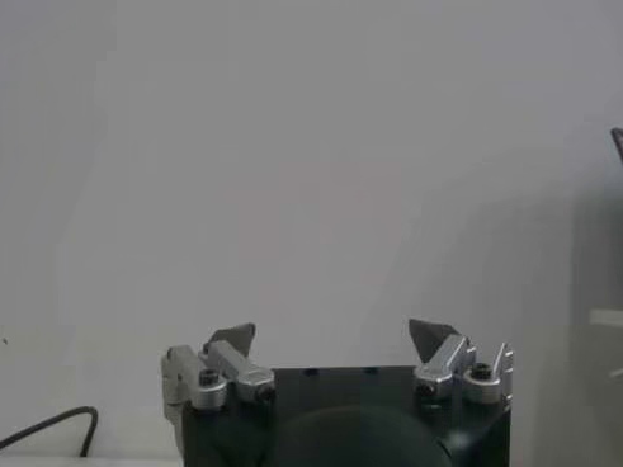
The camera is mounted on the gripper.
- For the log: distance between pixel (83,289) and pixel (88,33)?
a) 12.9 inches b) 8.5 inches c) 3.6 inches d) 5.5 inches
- a
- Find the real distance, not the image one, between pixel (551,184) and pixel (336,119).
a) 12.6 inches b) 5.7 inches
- a
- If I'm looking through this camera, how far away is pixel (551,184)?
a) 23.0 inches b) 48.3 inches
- a
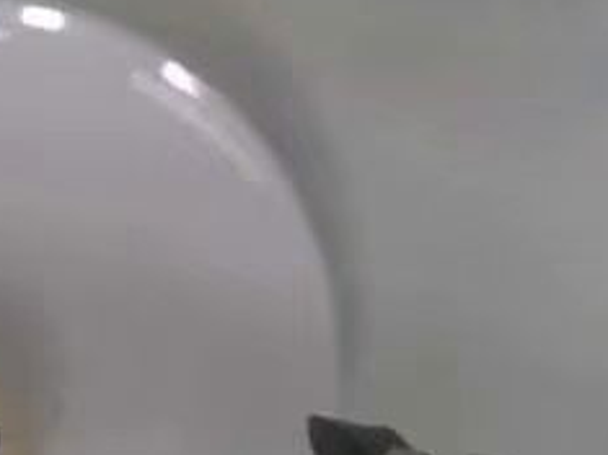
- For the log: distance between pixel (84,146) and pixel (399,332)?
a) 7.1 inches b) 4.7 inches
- a
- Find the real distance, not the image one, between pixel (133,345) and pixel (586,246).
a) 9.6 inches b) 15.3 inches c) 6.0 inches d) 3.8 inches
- a
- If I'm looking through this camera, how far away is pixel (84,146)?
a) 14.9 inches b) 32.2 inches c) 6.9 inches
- a
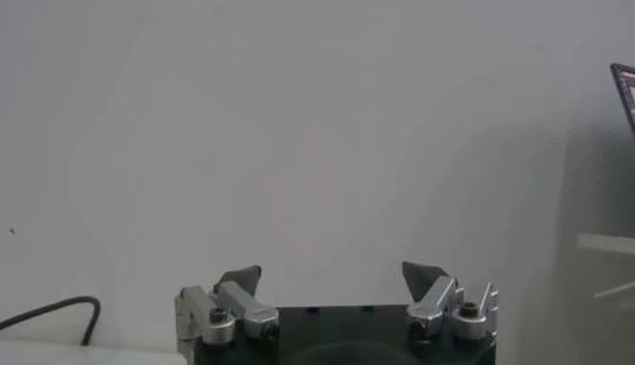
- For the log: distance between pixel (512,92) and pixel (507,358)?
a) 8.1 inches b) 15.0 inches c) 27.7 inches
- b
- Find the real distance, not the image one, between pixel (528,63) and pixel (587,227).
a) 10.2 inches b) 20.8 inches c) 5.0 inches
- a
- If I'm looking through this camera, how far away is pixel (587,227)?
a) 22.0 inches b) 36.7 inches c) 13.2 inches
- a
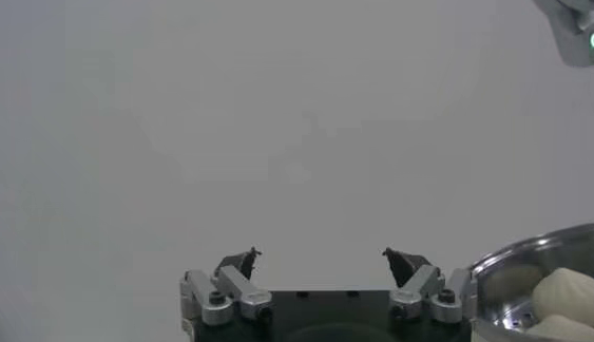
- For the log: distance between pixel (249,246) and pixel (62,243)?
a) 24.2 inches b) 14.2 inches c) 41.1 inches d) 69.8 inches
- b
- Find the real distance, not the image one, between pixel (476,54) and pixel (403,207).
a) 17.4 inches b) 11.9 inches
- b
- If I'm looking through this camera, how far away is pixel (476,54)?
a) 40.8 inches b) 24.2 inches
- b
